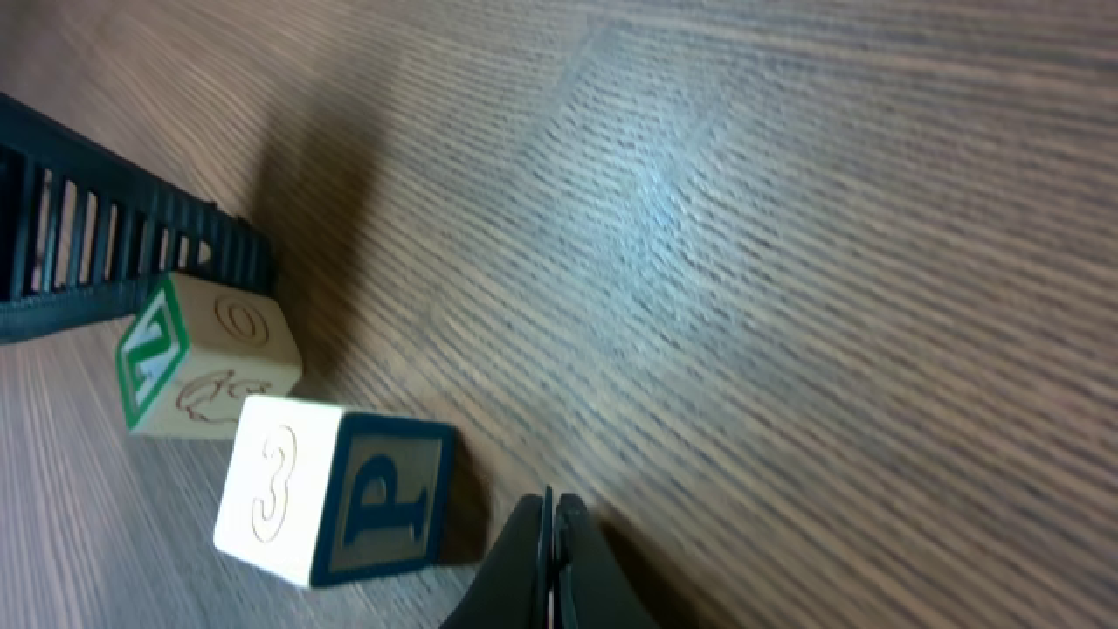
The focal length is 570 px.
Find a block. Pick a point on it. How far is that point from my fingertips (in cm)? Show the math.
Where the fingertips would meet: pixel (552, 521), depth ≈ 9.5 cm
Block: pixel (207, 352), depth ≈ 12.8 cm
Forward = object depth - fingertip depth = 12.8 - 9.5 = 3.3 cm
Right of the fingertips ≈ -7.9 cm
Down from the fingertips ≈ -2.6 cm
Straight-line distance = √(forward² + right² + down²) = √(3.3² + (-7.9)² + (-2.6)²) = 8.9 cm
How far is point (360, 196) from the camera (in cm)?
15.3
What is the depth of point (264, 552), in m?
0.095
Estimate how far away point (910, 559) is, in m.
0.072
